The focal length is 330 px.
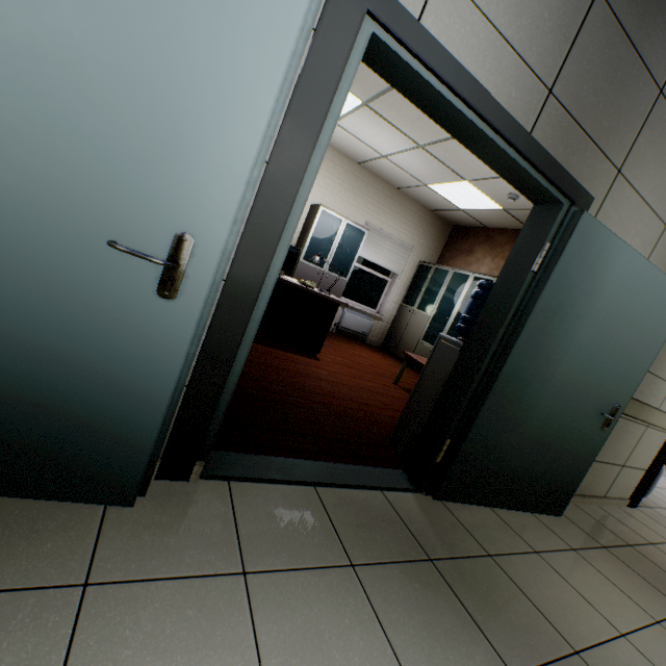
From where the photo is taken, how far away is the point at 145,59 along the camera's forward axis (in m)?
0.92

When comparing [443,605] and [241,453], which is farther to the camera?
[241,453]

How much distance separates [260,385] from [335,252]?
3.91 meters

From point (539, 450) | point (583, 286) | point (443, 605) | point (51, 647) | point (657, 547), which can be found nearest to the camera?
point (51, 647)

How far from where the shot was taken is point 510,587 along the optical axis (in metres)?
1.77

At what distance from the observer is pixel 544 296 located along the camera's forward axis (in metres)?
2.03

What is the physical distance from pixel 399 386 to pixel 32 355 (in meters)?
4.53

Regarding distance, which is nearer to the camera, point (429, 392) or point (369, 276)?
point (429, 392)

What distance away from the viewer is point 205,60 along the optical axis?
0.96 meters

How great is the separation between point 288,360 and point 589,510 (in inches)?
137

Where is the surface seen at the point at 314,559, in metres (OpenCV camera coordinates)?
(-0.08, 0.98, 1.44)

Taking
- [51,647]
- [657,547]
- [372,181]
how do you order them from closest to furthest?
[51,647]
[657,547]
[372,181]

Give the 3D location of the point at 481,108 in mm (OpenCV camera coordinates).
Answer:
(692, -1046, 1554)

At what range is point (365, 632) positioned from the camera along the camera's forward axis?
1222 mm

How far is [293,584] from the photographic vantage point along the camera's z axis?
129 cm

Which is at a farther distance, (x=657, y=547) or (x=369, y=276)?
(x=369, y=276)

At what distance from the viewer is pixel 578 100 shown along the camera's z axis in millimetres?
1787

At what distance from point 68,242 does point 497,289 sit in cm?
224

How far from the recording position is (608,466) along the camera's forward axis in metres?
3.42

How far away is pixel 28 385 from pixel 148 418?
0.36m

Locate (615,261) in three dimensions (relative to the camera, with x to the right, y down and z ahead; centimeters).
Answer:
(181, -46, 214)

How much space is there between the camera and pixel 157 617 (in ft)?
3.30

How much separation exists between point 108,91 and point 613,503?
535 cm
